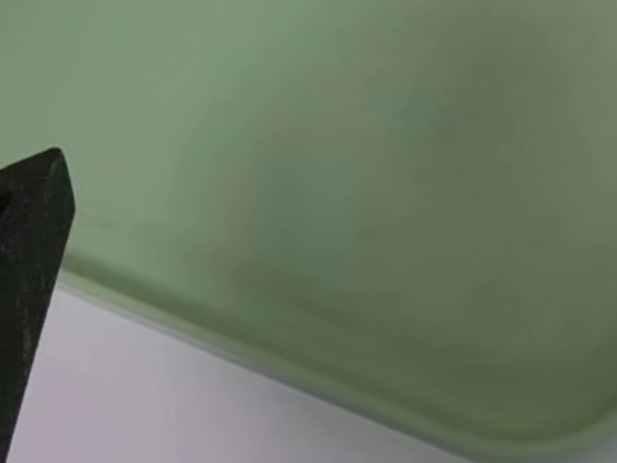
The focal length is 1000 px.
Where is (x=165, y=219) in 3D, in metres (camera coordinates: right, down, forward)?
(-0.036, -0.003, 0.259)

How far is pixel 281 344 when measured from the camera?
24.1cm

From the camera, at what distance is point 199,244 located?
0.254 metres

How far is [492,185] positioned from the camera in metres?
0.232

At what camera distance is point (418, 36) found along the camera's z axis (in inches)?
9.72

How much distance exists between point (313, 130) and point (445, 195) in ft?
0.125

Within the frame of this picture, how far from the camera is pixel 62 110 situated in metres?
0.276

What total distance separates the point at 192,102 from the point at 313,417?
0.088 metres

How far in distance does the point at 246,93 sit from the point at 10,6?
81mm

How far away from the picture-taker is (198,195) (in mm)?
257

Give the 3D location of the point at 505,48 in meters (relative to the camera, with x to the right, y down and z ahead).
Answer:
(0.048, -0.044, 0.239)

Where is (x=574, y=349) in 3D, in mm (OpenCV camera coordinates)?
(59, 26, 218)

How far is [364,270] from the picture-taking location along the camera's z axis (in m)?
0.238

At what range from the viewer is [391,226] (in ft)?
0.783

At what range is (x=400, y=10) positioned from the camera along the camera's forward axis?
0.820ft
